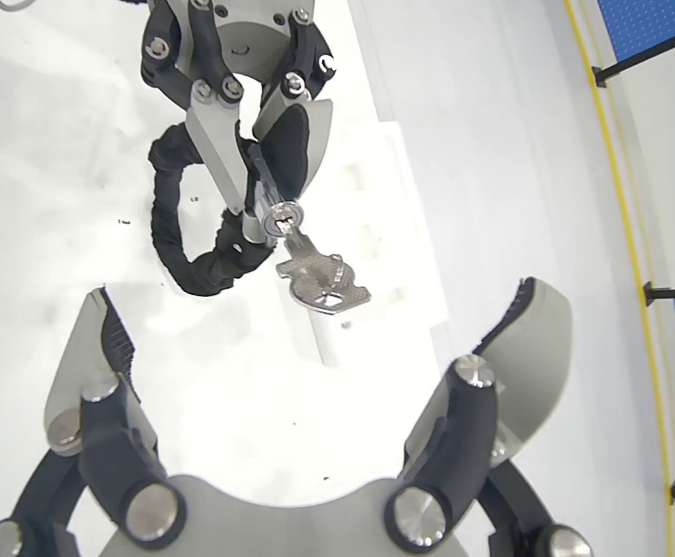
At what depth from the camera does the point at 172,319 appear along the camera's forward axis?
1.252ft

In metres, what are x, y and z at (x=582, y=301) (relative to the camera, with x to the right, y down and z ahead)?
(1.319, 0.125, 2.015)

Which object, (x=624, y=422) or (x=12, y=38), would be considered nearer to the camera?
(x=12, y=38)

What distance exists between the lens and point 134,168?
0.365 meters

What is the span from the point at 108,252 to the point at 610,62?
2991 millimetres

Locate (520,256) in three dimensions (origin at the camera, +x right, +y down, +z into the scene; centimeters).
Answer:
(85.5, -10.7, 175.5)

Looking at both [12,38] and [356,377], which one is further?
[356,377]

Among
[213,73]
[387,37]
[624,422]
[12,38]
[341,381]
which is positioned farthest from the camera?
[624,422]

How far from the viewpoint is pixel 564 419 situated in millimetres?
1855

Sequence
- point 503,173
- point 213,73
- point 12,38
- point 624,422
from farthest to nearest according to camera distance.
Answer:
point 624,422, point 503,173, point 12,38, point 213,73

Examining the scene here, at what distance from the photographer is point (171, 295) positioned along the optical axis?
0.382 m

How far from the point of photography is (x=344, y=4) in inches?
20.71

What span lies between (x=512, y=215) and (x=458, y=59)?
763 millimetres

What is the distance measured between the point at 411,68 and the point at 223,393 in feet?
4.965

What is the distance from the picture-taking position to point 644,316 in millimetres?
2439

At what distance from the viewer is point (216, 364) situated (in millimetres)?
406

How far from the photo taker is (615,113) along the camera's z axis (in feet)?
7.599

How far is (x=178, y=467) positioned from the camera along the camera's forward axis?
14.85 inches

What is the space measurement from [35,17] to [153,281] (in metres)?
0.308

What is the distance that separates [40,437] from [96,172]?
0.900ft

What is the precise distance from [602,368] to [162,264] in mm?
2451

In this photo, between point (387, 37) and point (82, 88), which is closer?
point (82, 88)

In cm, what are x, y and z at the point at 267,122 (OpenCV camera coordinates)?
(-3.5, -7.6, 16.8)
